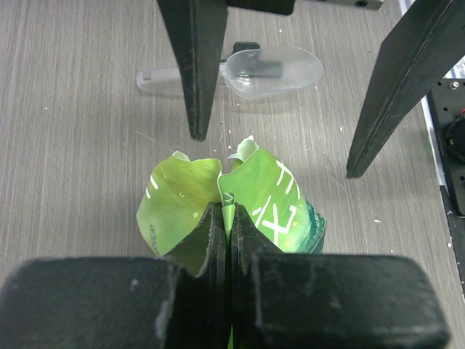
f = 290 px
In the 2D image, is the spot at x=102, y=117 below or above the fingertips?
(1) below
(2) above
(2) above
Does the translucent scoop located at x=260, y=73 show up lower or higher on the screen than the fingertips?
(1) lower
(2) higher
(2) higher
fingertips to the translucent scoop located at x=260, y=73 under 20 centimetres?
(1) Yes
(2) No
(2) No
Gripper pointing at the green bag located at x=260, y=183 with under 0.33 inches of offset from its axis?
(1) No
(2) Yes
(1) No
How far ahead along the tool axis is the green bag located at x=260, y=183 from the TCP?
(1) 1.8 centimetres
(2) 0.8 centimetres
(1) 1.8 centimetres
